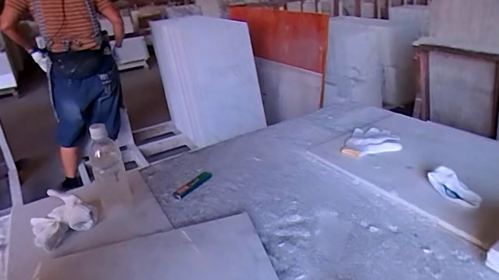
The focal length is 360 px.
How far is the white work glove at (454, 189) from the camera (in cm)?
76.2
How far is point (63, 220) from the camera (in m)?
0.711
